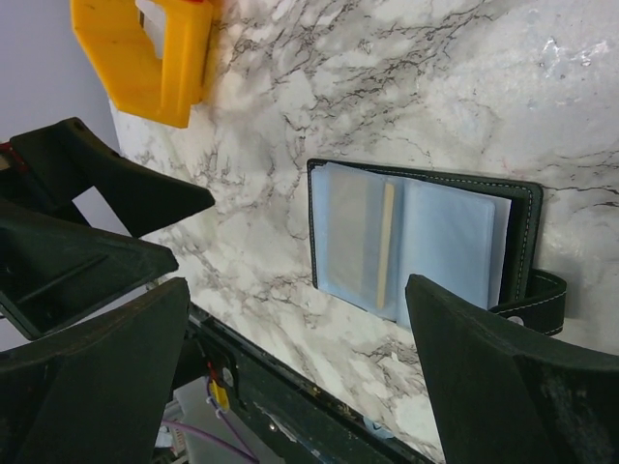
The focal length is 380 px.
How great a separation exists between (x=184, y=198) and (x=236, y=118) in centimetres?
10.5

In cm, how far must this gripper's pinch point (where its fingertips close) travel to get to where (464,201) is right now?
9.2

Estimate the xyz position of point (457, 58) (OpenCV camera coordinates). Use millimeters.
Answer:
(69, -84, 179)

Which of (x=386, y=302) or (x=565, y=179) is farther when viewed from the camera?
(x=386, y=302)

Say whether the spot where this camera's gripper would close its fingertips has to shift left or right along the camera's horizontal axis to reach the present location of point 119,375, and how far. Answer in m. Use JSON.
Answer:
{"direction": "left", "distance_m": 0.042}

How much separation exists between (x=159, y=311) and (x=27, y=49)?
0.746 metres

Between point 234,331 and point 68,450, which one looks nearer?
point 68,450

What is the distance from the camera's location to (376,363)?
0.285m

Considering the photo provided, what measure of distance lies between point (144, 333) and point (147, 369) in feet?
0.035

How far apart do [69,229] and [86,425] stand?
142 millimetres

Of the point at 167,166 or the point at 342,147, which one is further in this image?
the point at 167,166

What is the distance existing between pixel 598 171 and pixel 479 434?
0.395 feet

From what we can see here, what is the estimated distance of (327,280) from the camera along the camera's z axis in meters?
0.288

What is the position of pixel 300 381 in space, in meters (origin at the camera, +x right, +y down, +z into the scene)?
(-0.012, 0.154, 0.397)

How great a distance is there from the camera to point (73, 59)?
2.198ft

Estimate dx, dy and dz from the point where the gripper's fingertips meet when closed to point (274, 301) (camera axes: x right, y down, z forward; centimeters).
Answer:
(-3.2, 4.8, 23.6)

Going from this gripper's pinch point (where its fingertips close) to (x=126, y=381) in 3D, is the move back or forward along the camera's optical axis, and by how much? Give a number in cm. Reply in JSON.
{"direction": "back", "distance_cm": 5.3}

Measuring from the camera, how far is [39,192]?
0.805ft

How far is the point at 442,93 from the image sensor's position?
0.622 feet

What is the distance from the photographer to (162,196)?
11.28 inches

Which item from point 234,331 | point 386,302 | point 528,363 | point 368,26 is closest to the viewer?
point 528,363

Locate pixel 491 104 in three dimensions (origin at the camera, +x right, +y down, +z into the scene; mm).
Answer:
(82, -59, 173)

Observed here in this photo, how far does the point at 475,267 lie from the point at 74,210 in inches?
10.64

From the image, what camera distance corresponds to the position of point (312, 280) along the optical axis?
0.310 meters

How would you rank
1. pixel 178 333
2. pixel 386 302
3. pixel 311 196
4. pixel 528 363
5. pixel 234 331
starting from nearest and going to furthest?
1. pixel 528 363
2. pixel 178 333
3. pixel 386 302
4. pixel 311 196
5. pixel 234 331

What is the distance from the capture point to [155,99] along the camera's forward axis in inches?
14.74

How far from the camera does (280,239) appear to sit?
0.345 meters
